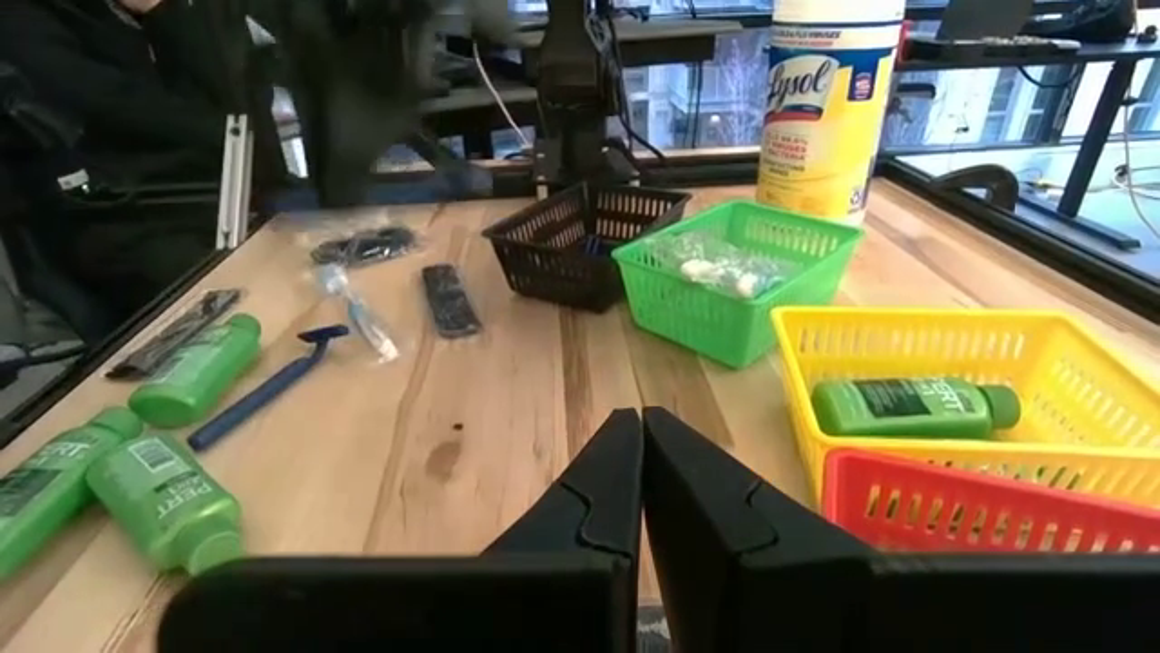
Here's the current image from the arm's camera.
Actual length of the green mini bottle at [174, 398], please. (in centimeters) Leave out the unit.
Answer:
9.4
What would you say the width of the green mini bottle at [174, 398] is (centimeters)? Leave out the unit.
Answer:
3.8
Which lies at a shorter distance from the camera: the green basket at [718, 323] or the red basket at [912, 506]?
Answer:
red basket
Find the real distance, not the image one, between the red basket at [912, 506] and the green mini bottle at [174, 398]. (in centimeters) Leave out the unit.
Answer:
36.6
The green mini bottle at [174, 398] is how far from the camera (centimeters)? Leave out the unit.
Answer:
32.5
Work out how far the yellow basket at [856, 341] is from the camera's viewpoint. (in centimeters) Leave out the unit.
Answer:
31.7
